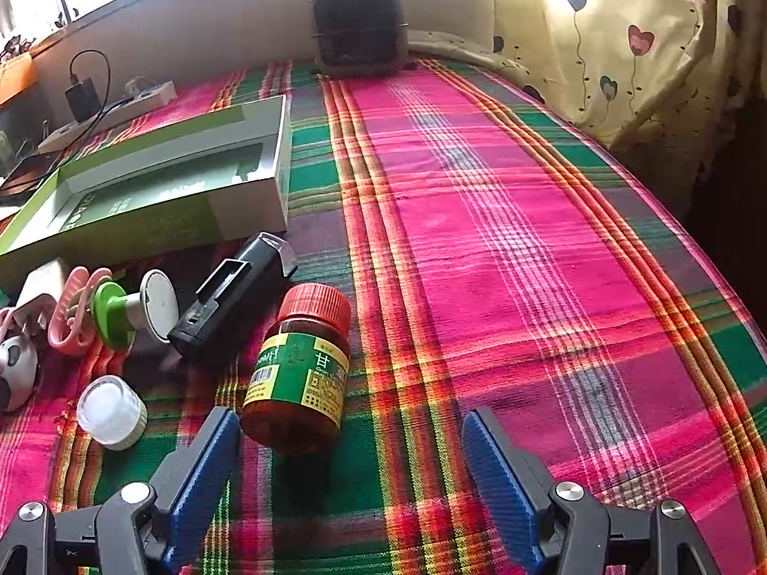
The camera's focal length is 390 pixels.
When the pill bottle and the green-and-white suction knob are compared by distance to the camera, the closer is the pill bottle.
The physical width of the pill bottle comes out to 1.2 inches.
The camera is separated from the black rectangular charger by 6.2 inches.
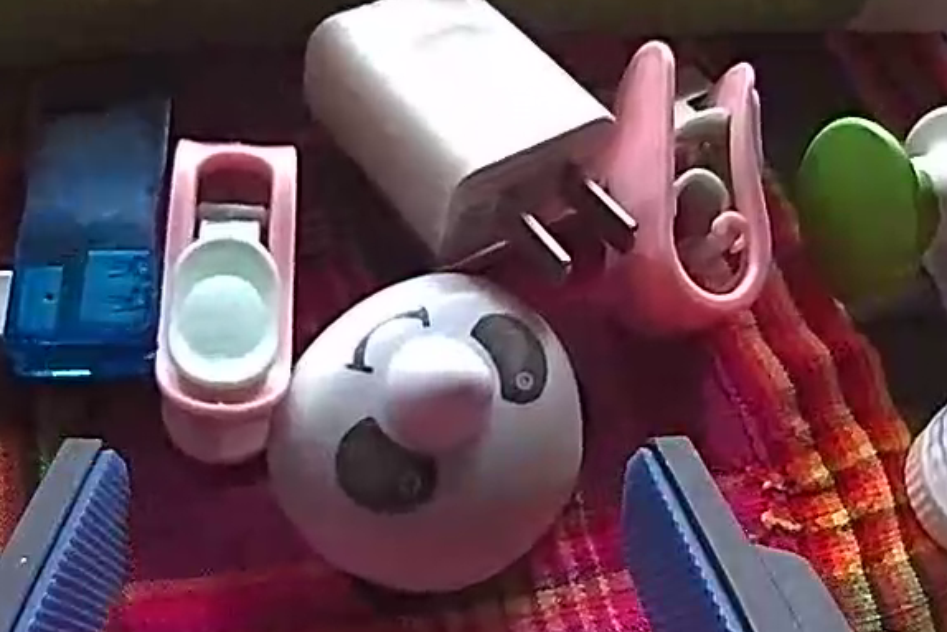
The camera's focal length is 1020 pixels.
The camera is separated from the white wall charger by 5.7 inches.
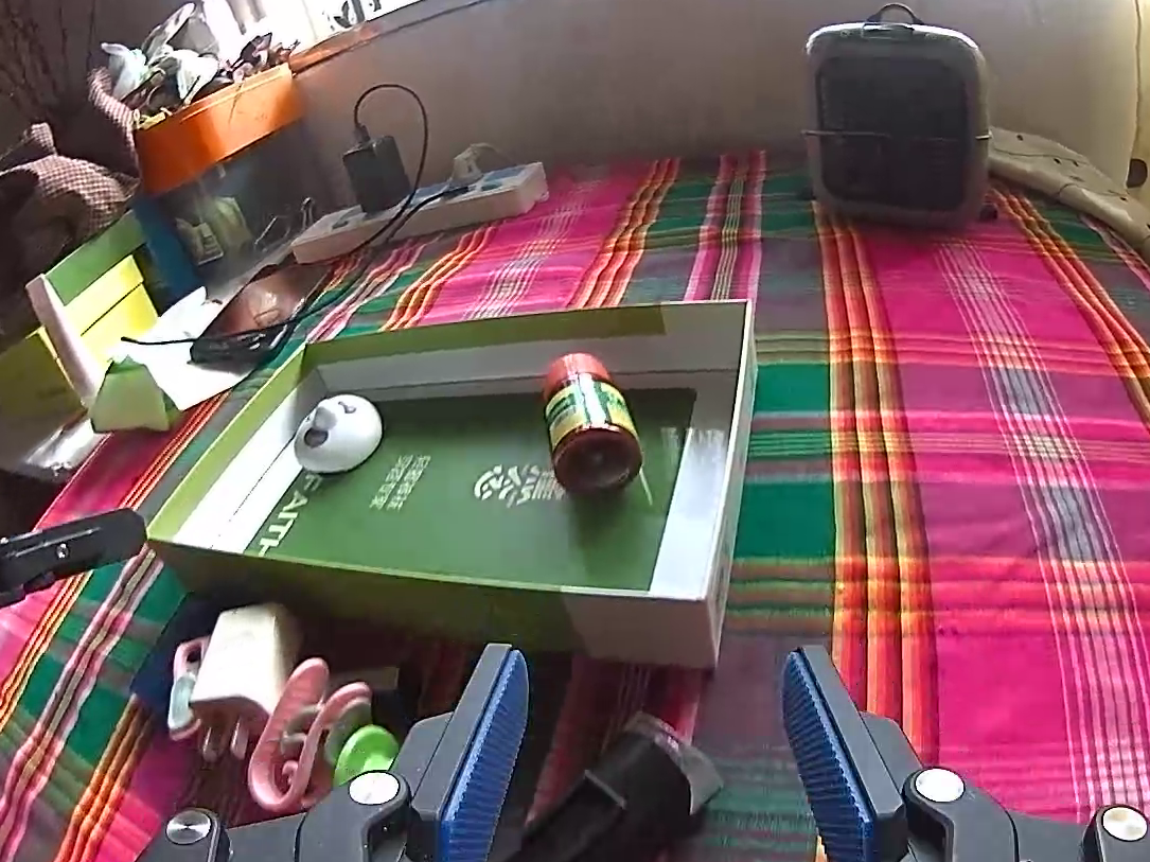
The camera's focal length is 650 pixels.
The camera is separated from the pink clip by 6.6 inches.
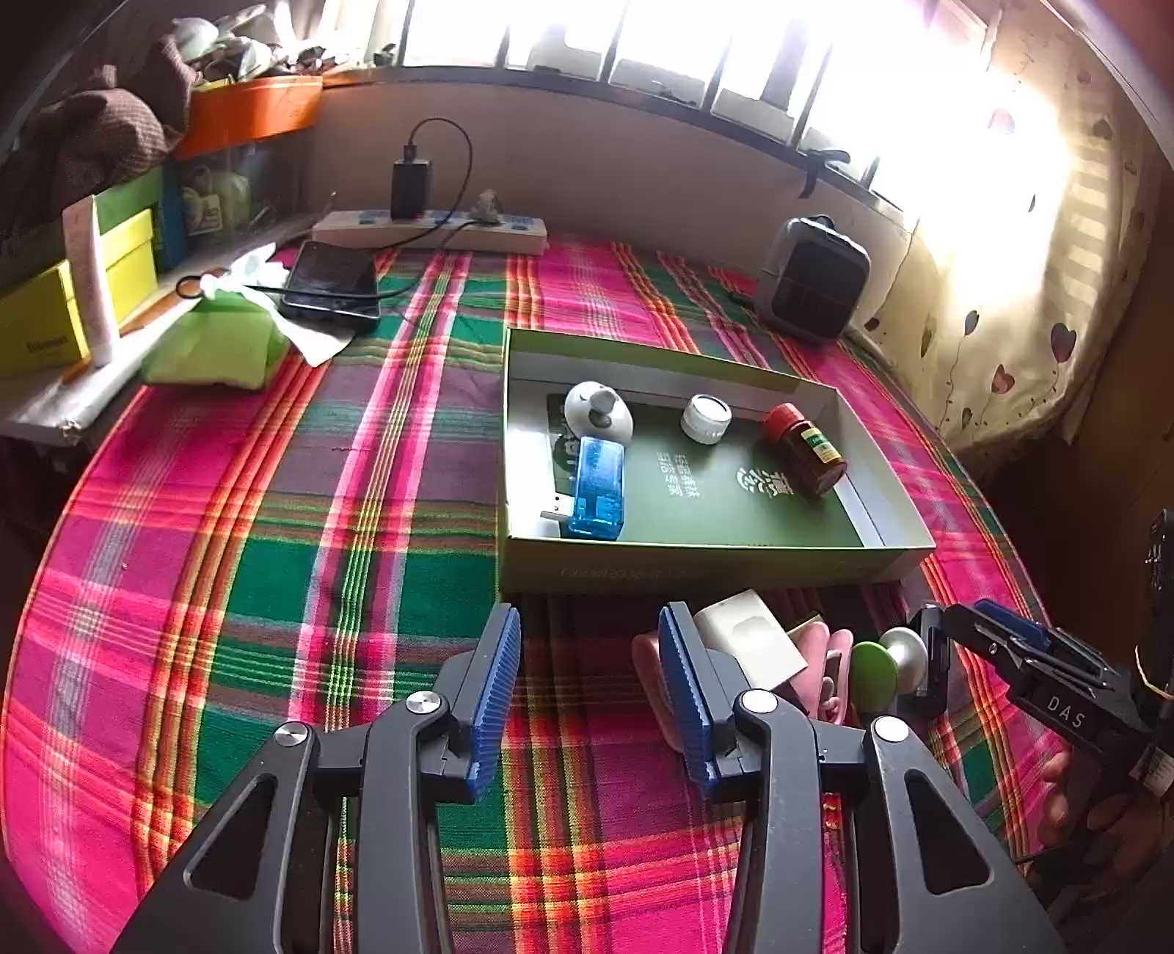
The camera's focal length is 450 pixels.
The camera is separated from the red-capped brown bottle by 9.7 inches.
